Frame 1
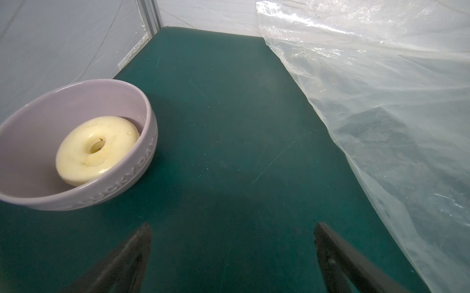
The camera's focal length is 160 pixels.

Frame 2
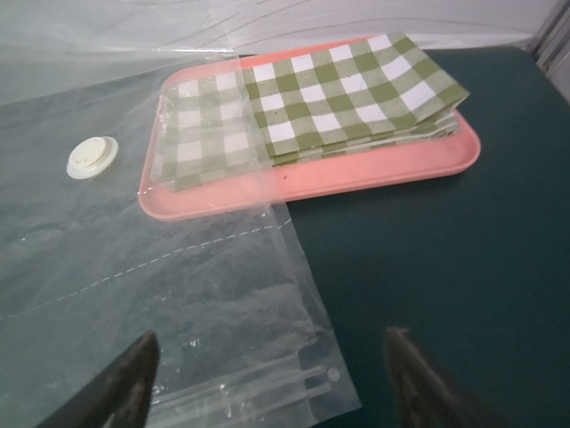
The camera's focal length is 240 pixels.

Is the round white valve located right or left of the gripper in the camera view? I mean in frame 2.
Left.
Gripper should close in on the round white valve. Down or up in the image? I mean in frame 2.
Up.
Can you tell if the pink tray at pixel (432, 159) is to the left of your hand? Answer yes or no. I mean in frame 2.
No.
